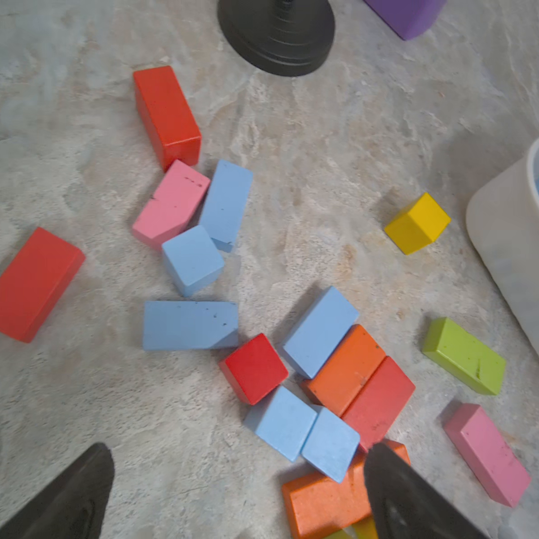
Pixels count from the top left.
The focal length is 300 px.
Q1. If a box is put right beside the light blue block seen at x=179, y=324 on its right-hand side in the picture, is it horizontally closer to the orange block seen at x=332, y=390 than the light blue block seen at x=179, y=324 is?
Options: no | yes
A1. yes

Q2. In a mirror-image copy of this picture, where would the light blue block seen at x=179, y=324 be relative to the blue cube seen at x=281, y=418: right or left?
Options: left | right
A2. right

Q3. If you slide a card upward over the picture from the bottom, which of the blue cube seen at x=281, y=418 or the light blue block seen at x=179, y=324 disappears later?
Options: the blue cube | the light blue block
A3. the light blue block

